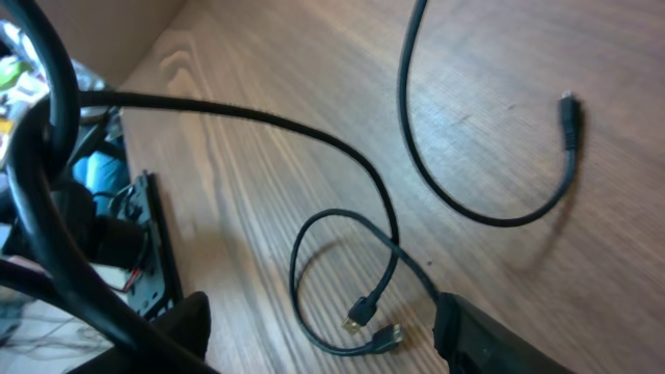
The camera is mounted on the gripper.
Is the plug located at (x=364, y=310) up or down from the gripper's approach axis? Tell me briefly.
Move the gripper down.
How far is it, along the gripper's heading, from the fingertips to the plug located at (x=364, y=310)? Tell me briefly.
Still 13.2 centimetres.
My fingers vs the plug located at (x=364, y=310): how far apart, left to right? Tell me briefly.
It comes to 2.7 centimetres right.
